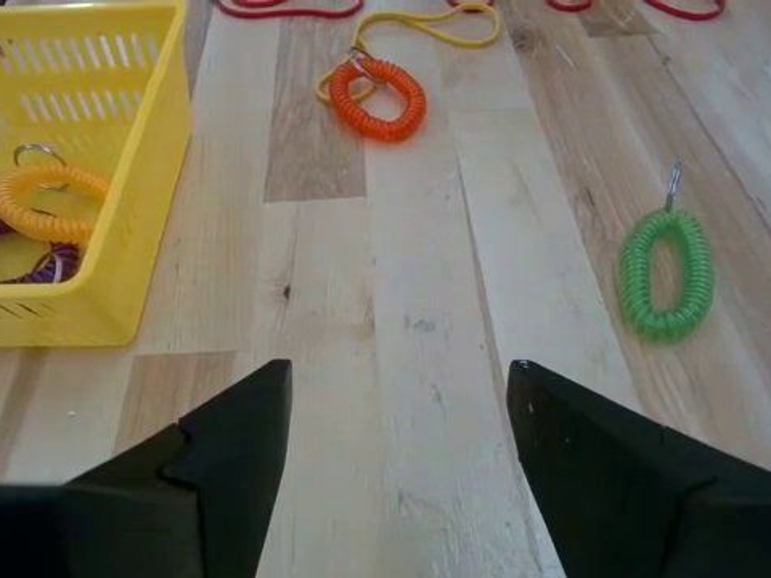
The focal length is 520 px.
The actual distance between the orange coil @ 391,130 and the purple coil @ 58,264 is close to 15.5 cm.
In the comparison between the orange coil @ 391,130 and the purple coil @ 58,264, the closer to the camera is the purple coil.
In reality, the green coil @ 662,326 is 3.3 cm wide.
